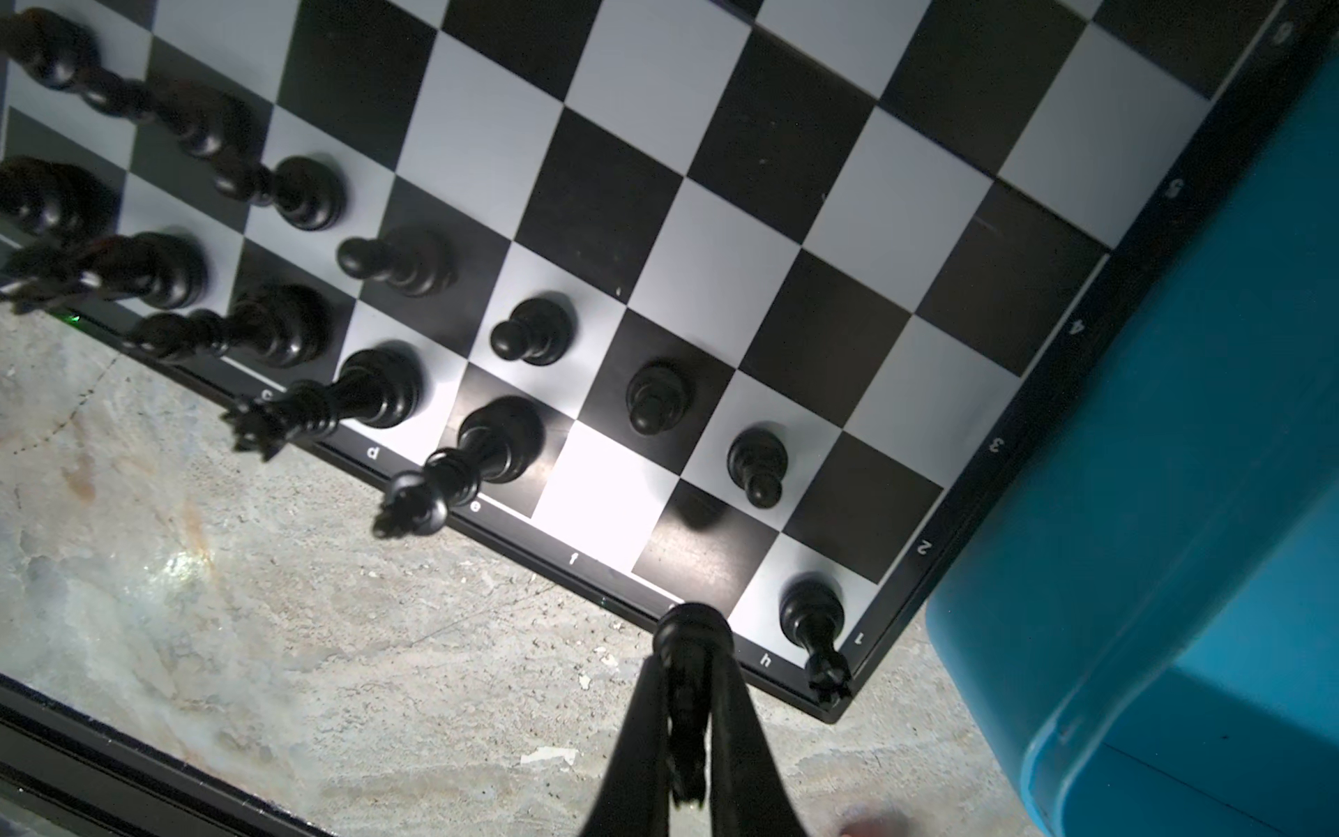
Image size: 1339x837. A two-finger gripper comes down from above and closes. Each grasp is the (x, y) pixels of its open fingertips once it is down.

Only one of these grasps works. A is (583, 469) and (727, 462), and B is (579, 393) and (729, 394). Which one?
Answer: B

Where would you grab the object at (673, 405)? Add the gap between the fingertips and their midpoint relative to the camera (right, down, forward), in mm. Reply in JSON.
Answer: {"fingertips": [[632, 329], [679, 459]], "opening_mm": 33, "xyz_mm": [-8, -4, 119]}

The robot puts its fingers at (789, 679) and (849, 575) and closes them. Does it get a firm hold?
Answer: Yes

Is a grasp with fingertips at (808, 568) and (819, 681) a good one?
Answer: Yes

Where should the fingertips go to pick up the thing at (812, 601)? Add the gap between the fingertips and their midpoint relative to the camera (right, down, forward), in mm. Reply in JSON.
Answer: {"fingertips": [[752, 638], [875, 607]], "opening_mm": 34, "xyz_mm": [34, 54, 128]}

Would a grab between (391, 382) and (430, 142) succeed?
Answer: No

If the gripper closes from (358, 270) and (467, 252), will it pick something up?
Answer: Yes

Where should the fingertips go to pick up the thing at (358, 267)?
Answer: [[354, 206], [468, 314]]

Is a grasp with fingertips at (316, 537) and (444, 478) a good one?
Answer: No

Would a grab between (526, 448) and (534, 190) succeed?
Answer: No

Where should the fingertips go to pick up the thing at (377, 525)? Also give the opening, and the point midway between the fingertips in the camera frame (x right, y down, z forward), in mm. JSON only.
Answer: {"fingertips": [[416, 359], [537, 552]], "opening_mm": 50, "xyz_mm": [-49, 11, 110]}

